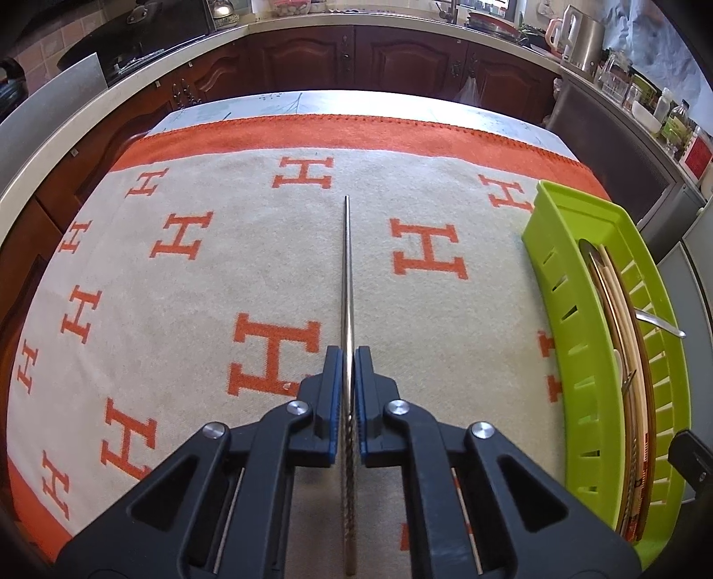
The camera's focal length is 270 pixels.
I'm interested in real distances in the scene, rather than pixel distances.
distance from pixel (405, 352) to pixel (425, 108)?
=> Best guess: 31.9 centimeters.
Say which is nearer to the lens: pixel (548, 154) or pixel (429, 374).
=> Pixel (429, 374), by the look of it.
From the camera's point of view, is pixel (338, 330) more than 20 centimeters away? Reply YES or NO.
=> NO
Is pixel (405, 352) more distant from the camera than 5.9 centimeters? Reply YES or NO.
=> YES
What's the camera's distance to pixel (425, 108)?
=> Looks like 29.9 centimeters.
